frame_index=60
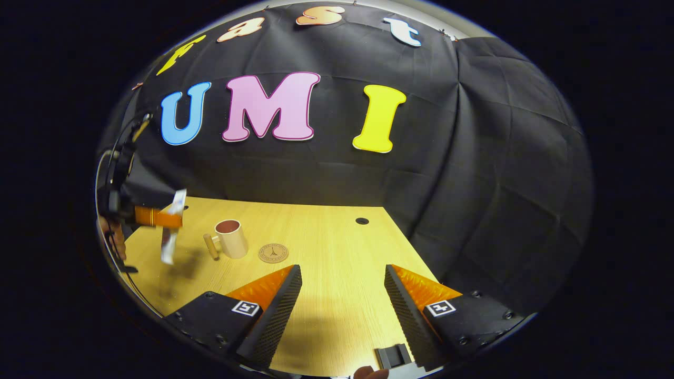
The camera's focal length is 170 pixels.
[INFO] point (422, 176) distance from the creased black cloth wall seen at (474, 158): 10.3 inches
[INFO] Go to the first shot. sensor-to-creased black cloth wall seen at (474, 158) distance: 20.2 inches
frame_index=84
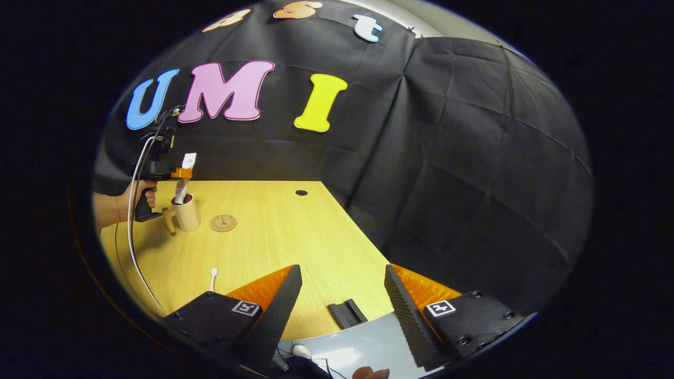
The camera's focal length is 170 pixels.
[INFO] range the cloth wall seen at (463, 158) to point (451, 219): 11.4 inches
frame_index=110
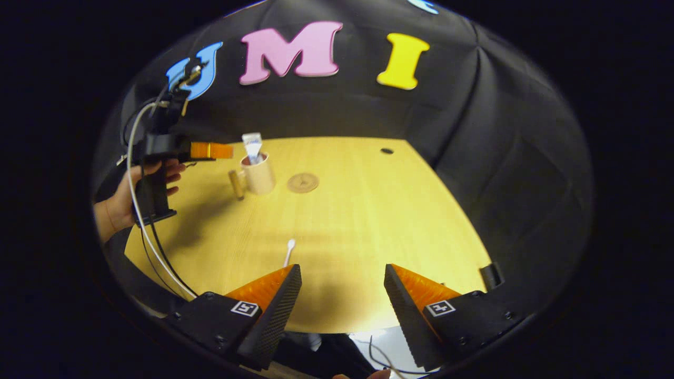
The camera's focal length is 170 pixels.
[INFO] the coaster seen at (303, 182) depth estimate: 18.4 inches
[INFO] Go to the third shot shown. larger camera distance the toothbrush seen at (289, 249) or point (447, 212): point (447, 212)
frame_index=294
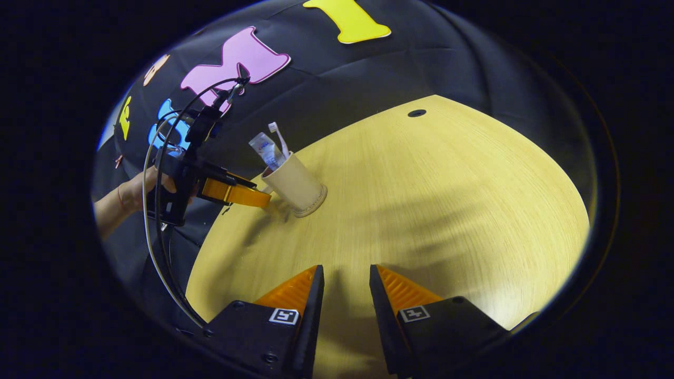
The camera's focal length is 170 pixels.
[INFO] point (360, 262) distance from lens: 7.1 inches
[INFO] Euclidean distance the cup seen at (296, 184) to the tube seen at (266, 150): 3.3 inches
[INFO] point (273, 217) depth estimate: 14.4 inches
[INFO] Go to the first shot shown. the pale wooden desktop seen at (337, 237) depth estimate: 20.5 inches
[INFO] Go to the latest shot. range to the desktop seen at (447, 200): 6.7 inches
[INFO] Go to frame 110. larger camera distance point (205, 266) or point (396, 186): point (396, 186)
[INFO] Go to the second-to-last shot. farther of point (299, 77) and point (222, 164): point (222, 164)
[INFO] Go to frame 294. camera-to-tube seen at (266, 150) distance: 10.0 inches
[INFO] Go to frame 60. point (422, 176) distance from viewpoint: 27.0 inches
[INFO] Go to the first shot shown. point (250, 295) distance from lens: 3.3 inches
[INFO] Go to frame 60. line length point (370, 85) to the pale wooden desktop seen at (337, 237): 24.3 inches
